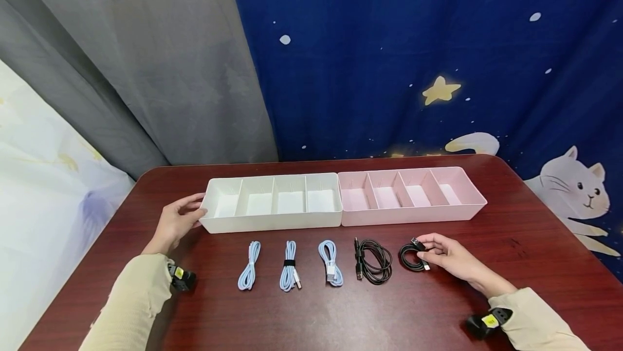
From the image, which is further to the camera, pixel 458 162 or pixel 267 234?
pixel 458 162

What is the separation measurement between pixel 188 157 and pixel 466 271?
2.247 feet

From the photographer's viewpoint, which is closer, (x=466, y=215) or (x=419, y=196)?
(x=466, y=215)

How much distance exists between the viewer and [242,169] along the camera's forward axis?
2.092 feet

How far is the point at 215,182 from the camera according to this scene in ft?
1.657

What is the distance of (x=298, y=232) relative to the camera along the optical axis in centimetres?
49.4

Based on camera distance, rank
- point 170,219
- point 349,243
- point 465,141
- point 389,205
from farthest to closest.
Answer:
point 465,141, point 389,205, point 349,243, point 170,219

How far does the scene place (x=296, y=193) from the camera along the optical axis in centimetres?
55.9

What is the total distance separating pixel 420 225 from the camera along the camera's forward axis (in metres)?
0.503

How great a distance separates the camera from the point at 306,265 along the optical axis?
0.435m

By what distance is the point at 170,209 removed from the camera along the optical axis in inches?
16.50

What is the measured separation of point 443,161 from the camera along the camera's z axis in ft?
2.135

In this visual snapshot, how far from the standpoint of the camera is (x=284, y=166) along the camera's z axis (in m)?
0.639

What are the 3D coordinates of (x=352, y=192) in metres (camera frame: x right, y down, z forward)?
(0.087, 0.048, 0.563)

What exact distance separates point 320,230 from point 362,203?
122 mm

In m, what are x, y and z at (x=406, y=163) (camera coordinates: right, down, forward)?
(0.250, -0.036, 0.650)

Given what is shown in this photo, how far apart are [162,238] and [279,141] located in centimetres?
34.0

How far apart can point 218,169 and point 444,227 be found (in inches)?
23.08

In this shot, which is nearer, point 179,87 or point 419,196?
point 179,87

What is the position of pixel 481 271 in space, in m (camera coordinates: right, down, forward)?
(0.250, 0.162, 0.350)

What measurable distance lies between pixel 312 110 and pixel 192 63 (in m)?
0.250

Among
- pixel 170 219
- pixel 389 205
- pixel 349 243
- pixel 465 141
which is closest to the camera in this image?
pixel 170 219

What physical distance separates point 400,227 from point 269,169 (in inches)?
14.44
